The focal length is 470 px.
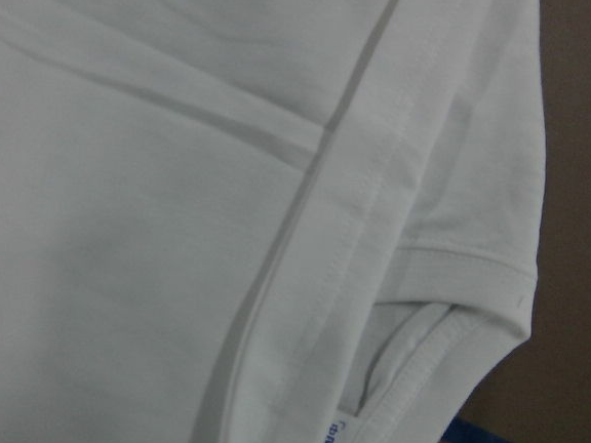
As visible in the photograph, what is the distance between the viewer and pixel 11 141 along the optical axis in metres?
0.169

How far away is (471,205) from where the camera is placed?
0.613 ft

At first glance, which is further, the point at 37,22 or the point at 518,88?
the point at 518,88

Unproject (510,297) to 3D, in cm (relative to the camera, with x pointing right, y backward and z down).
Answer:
(8.3, -18.1, 2.9)

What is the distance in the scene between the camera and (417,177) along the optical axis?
0.601 ft

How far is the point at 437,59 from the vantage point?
189 millimetres

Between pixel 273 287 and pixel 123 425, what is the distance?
0.227ft

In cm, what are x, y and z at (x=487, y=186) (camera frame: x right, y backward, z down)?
(7.7, -18.8, -1.4)

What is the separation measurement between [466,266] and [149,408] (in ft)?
0.418

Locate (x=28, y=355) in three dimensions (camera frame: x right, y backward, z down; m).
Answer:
(-0.091, -0.163, 0.046)

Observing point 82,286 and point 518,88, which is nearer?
point 82,286

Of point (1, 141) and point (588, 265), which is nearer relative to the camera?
point (1, 141)

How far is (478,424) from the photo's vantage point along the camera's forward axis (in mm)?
182

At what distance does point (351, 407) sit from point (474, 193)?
0.313ft

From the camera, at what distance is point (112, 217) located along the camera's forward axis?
17.1cm

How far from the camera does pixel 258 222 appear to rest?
17.7 cm

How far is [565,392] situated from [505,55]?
0.138 metres

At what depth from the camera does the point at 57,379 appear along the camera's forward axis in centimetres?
16.4

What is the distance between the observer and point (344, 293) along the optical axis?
6.87 inches

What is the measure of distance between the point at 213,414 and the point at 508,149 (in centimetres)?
15.2

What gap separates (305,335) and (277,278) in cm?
2.3
